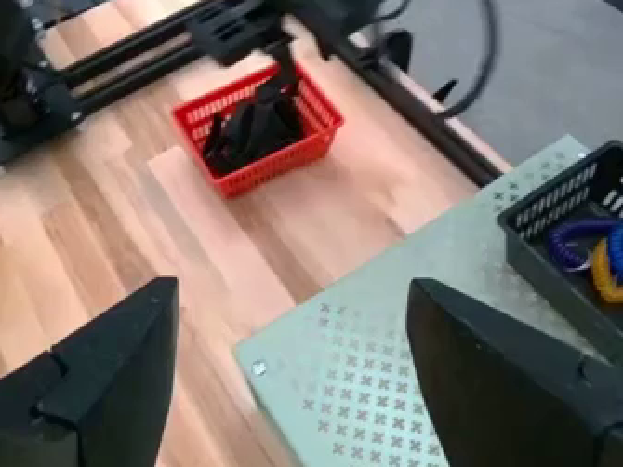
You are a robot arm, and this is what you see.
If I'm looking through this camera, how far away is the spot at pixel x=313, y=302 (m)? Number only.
0.435

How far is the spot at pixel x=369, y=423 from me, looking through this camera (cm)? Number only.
39.3

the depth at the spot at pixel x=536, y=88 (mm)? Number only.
1873

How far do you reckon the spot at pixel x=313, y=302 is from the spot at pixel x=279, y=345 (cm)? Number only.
3.9

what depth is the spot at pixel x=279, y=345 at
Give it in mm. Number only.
419

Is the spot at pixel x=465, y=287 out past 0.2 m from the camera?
yes

